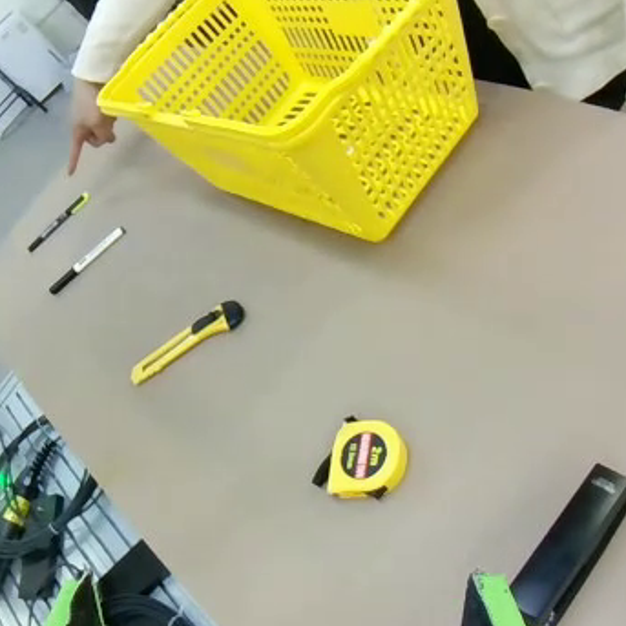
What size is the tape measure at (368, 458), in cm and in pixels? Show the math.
True size ≈ 6.5 cm
Endpoints: (347, 498), (387, 424)
Size in the image = √((387 - 347)² + (498 - 424)²) = 84 px
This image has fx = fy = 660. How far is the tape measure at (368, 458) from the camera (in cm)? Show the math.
Depth = focal length · true size / size in the image = 660 · 6.5 / 84 = 51.1 cm
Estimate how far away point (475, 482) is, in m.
0.468
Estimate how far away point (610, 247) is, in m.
0.489
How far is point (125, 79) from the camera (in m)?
0.676
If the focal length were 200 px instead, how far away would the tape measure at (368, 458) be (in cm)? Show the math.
Depth = focal length · true size / size in the image = 200 · 6.5 / 84 = 15.5 cm
